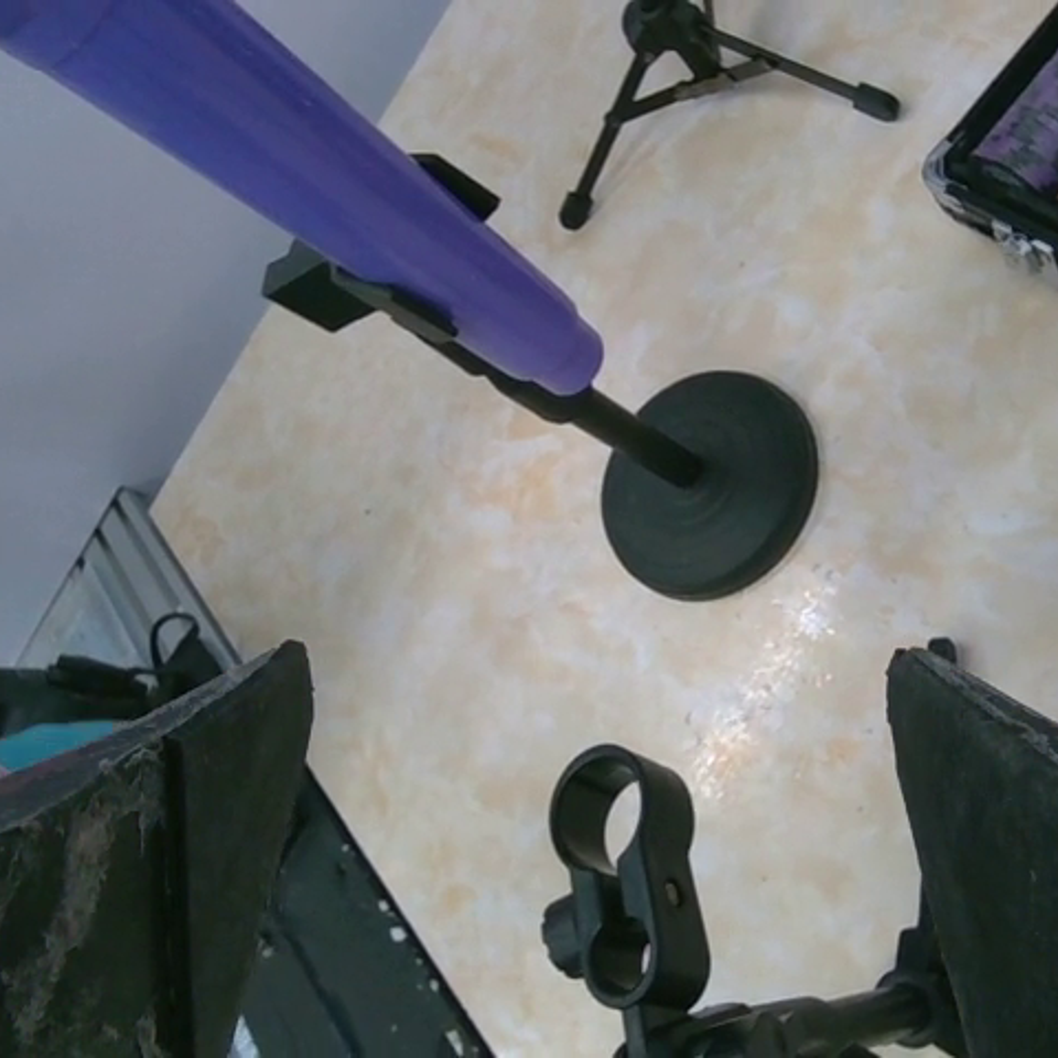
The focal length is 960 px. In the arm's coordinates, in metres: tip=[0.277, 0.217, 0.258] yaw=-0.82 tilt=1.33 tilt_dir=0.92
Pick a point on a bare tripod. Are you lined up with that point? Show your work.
Bare tripod: pixel (697, 45)
Where the gripper would land, going straight down: (1001, 824)
Error right in the picture ≈ -0.078 m
Error up in the picture ≈ 0.383 m
Picture right, in the arm's axes = (cos(yaw), sin(yaw)) = (cos(-0.82), sin(-0.82)) = (0.682, -0.731)
Picture up, in the arm's axes = (-sin(yaw), cos(yaw)) = (0.731, 0.682)
Move = error right × picture right + error up × picture up = -0.078 × (0.682, -0.731) + 0.383 × (0.731, 0.682) = (0.227, 0.318) m
Target = tip + move = (0.277, 0.217) + (0.227, 0.318) = (0.504, 0.535) m
Distance to move = √(0.227² + 0.318²) = 0.391 m
Lined up (within 0.02 m)? 0.391 ≥ 0.02, so no
